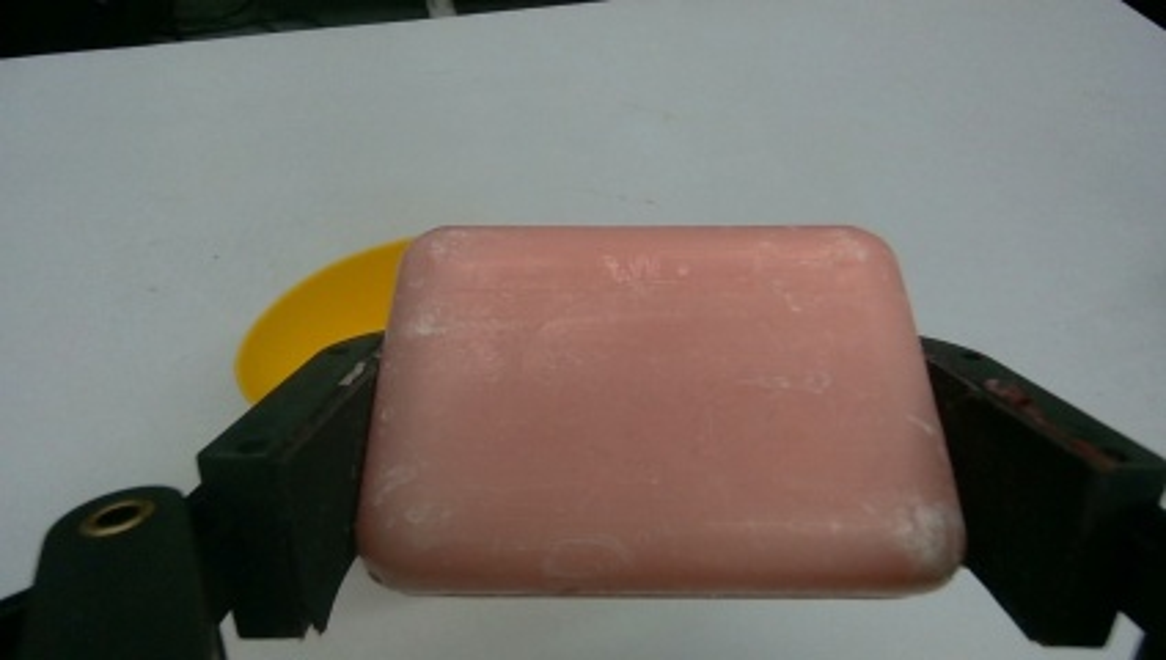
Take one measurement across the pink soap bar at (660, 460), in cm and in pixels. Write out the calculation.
Actual size: about 4.3 cm
Edges: (660, 229), (660, 592)
Apparent size = 592 - 229 = 363 px
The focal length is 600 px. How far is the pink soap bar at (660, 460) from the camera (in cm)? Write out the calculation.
Depth = focal length * actual size / apparent size = 600 * 4.3 / 363 = 7.1 cm
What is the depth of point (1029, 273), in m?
0.295
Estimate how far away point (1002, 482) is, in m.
0.070
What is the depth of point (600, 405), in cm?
6.7
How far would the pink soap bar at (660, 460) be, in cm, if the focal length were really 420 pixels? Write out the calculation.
Depth = focal length * actual size / apparent size = 420 * 4.3 / 363 = 5.0 cm
